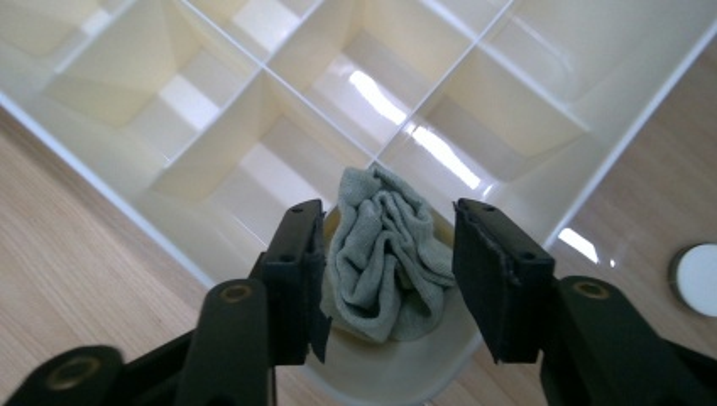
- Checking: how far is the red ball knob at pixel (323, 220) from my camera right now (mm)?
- This image doesn't seem to have a red ball knob in it.
- Order the surface at (357, 158) and the surface at (175, 212) by distance to the camera: which is closest?
- the surface at (175, 212)
- Depth estimate for the surface at (340, 66), please. Measure in mm.
- 190 millimeters
- How much distance separates the camera from the small white disc (mm)?
- 179 millimeters
- Can you see the tray? Return a boolean.
- true
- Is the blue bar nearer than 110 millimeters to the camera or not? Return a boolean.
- I can't answer that: there isn't a blue bar in the photo.
